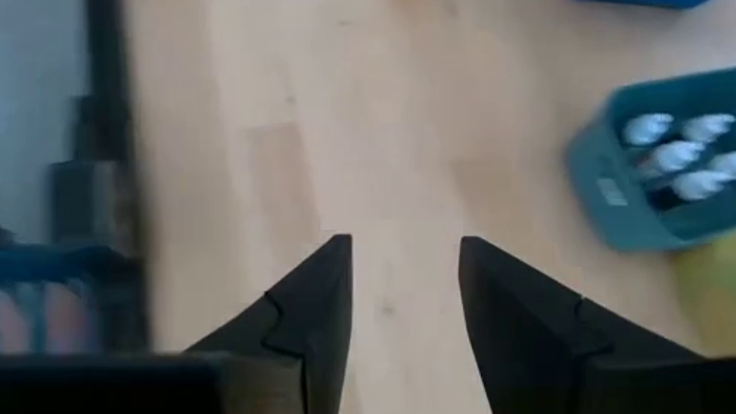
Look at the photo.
Is it at most 50 cm in a straight line from the gripper's fingertips to the small white-capped bottle near (735, 163)? Format: JSON
Answer:
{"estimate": true}
Which way do you shift the gripper sideways to narrow the gap between it and the white cap near (705, 126)? Format: JSON
Answer:
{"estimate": "right"}
With a forward move of 10 cm, do the fingertips end up beyond where they'd be level with the white cap near (705, 126)? Format: JSON
Answer:
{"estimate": false}
